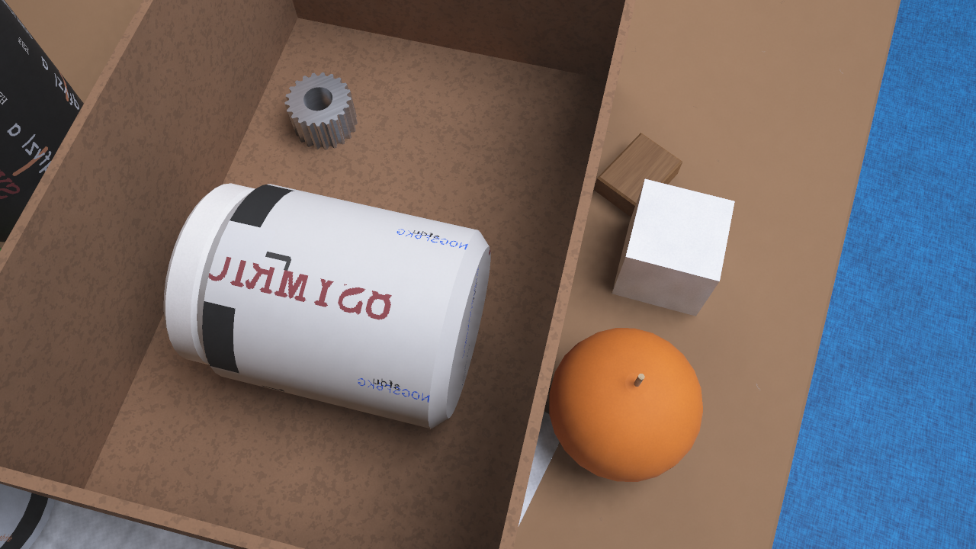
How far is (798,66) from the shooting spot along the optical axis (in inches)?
18.20

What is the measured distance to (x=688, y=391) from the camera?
322mm

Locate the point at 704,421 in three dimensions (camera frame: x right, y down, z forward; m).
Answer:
(0.104, 0.071, 0.374)

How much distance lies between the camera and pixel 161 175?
0.360 meters

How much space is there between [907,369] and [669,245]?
0.865 m

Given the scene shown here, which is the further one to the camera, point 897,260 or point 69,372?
point 897,260

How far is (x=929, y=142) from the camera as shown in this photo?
1215 millimetres

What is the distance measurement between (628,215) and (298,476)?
215mm

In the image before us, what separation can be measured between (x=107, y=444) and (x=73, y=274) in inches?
3.77

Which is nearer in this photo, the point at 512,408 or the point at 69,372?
the point at 69,372

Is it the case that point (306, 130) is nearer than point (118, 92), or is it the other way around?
point (118, 92)

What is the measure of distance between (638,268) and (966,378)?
2.994ft

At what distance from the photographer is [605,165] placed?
43.3 cm

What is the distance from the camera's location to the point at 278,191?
1.092ft

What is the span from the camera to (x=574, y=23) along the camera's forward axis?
0.418 m

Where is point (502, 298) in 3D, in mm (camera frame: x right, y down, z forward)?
(8, 12, 395)

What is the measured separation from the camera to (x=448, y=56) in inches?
18.08
